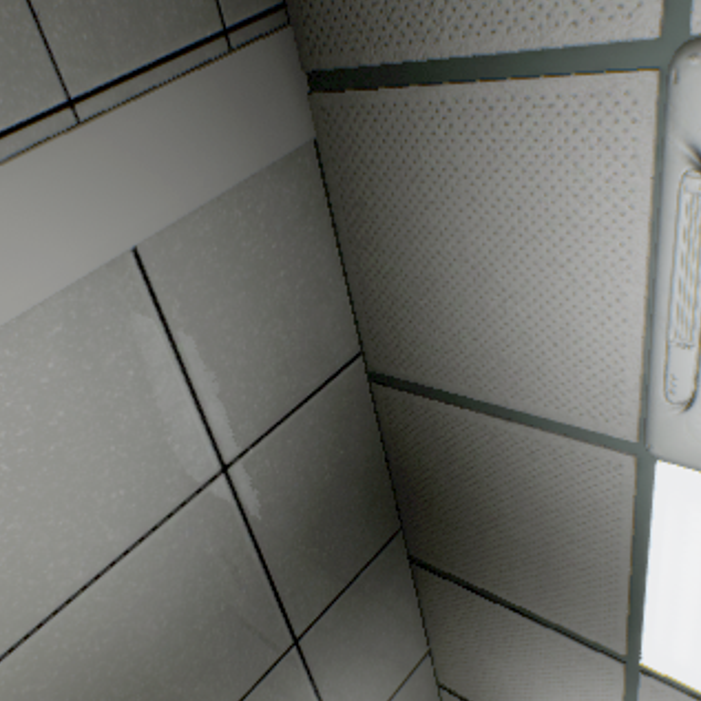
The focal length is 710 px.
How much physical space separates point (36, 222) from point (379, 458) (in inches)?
65.5

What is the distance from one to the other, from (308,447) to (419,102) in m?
1.15

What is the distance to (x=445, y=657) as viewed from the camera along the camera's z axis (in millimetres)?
3418

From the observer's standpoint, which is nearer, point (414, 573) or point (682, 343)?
point (682, 343)

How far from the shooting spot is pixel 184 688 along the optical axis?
7.30 ft

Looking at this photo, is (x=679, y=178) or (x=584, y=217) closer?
(x=679, y=178)

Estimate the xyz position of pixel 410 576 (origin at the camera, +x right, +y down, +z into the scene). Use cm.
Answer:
(27, 106, 321)

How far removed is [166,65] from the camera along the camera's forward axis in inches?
70.4

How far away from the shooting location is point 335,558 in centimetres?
273

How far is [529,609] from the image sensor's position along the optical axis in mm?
2745

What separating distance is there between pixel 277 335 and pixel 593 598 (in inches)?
56.2

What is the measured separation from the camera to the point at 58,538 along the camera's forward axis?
176cm

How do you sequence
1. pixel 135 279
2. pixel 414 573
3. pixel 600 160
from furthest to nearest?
pixel 414 573
pixel 135 279
pixel 600 160

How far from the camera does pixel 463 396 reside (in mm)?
2382

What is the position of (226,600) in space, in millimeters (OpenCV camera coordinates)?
(-429, 863, 2301)

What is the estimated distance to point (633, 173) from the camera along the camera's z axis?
5.47 feet

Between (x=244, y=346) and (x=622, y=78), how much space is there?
1158mm

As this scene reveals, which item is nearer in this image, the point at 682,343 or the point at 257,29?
the point at 682,343

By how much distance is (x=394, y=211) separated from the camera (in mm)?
2142

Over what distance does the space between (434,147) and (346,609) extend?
1.86m

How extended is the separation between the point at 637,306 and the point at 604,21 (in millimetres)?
625

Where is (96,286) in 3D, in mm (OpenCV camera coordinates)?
(-637, -151, 1736)

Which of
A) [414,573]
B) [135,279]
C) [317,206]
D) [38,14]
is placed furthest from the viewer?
[414,573]
